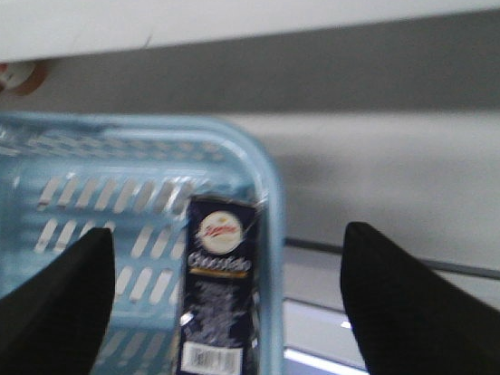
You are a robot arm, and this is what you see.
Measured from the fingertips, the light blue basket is 33.7 centimetres away.
